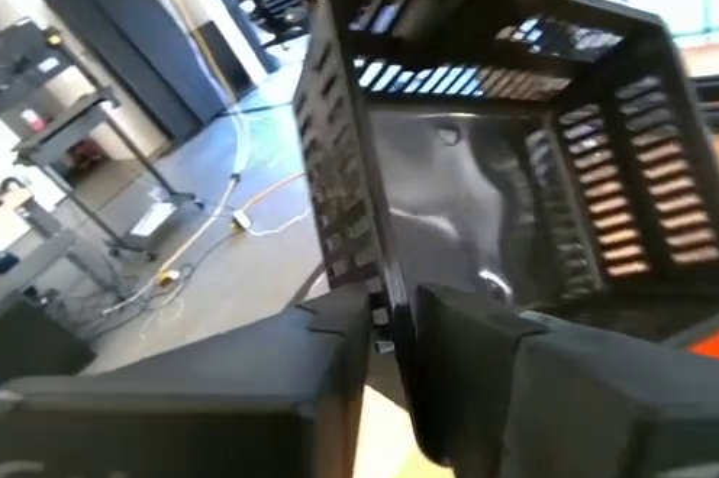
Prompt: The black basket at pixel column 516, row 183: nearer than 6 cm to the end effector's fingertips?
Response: no

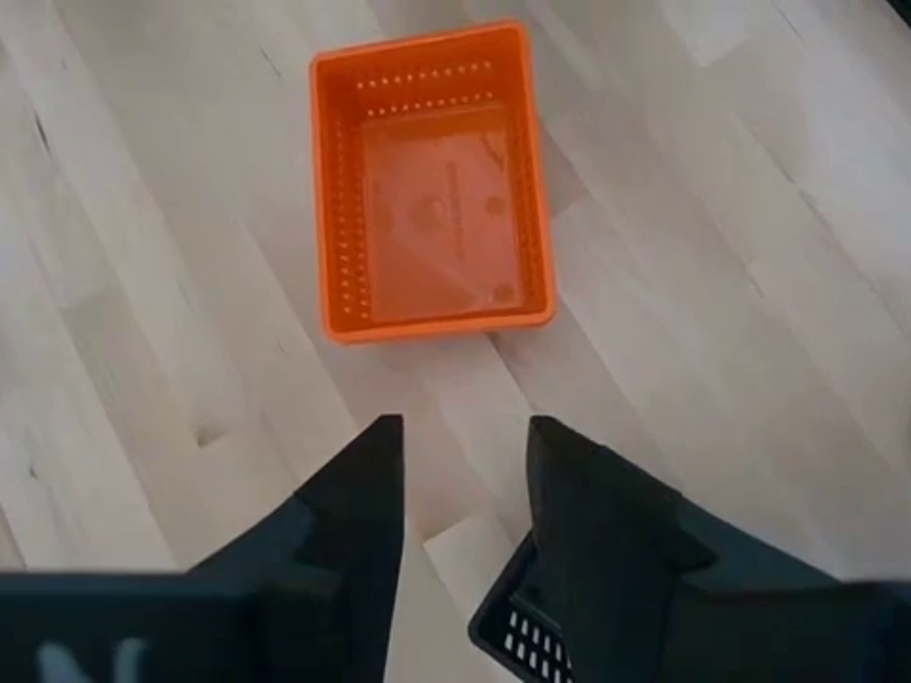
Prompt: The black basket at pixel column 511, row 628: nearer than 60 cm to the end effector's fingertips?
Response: yes

